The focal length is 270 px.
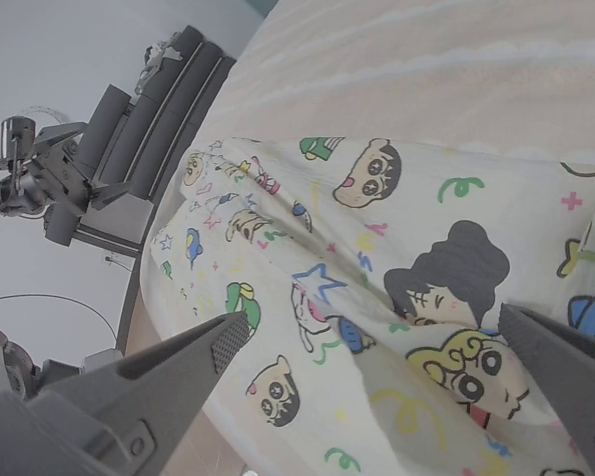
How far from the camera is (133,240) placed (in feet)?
6.518

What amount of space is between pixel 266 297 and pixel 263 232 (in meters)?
0.048

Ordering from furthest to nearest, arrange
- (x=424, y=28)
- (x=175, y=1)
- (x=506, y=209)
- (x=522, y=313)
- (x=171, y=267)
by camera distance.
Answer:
1. (x=175, y=1)
2. (x=171, y=267)
3. (x=424, y=28)
4. (x=506, y=209)
5. (x=522, y=313)

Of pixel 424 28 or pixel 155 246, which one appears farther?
pixel 155 246

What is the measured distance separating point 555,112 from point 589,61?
0.143ft

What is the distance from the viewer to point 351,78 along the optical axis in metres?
0.205

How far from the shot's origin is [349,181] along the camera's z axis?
0.168 m

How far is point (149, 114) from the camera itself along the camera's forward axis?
5.130 ft

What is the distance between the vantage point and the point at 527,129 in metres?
0.092

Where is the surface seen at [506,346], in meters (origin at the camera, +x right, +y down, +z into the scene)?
(0.075, 0.046, 0.080)

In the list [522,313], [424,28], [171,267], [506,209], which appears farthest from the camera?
[171,267]

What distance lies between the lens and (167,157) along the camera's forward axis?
1707 mm

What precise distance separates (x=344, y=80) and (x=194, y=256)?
8.98 inches

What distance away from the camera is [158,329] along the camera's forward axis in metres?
0.373

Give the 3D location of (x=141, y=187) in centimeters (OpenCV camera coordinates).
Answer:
(-103.0, -28.5, 166.2)

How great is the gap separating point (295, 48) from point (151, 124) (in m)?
1.662

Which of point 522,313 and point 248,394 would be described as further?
point 248,394

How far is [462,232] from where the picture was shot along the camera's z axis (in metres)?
0.103

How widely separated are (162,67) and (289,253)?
1988mm

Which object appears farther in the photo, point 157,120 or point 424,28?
point 157,120

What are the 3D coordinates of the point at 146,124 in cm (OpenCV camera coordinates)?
(-101.2, -67.2, 157.5)

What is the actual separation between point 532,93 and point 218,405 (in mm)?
322

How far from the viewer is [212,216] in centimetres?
28.1
